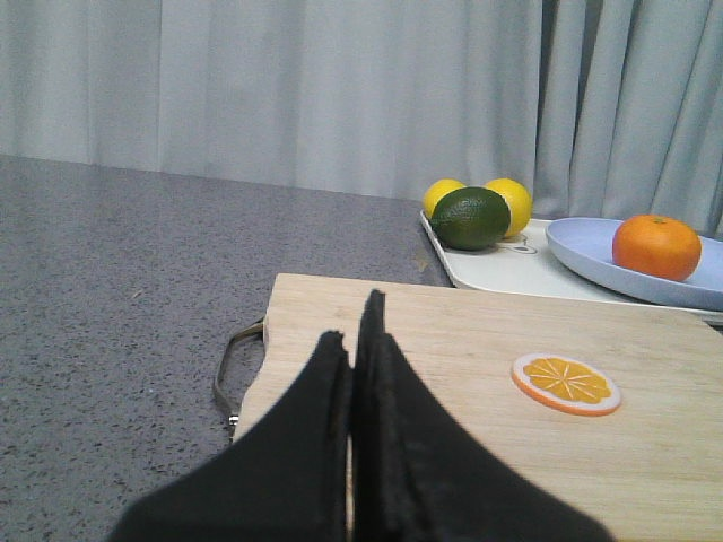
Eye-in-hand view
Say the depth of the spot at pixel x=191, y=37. 70.8 centimeters.
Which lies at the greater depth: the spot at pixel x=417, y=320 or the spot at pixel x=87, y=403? The spot at pixel x=417, y=320.
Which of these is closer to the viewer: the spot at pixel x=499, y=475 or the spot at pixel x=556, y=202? The spot at pixel x=499, y=475.
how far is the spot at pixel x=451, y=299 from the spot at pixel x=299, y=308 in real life 11.7 centimeters.
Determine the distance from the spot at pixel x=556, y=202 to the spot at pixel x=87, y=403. 70.0 centimeters.
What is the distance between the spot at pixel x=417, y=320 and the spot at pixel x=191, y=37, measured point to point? 52.6 centimeters.
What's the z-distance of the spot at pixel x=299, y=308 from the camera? 36.4 centimeters.
